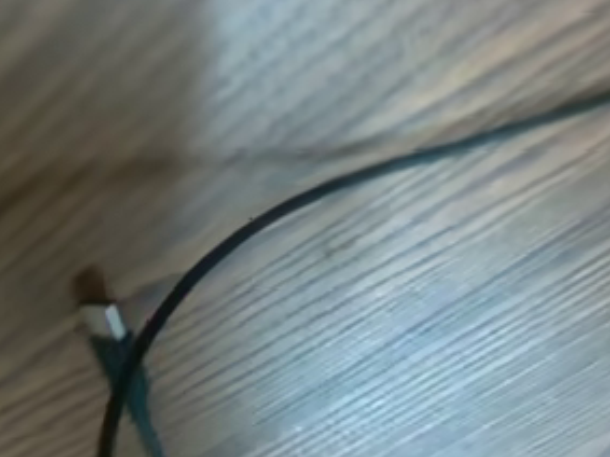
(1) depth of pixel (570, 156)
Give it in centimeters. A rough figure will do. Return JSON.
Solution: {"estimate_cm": 24}
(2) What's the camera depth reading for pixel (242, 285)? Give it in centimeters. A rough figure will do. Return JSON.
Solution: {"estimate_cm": 24}
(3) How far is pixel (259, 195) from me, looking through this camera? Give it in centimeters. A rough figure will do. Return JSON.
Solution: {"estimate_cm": 23}
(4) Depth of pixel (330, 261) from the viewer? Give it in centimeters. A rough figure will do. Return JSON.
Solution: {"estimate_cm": 24}
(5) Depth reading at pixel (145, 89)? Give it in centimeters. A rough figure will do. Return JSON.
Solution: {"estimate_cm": 21}
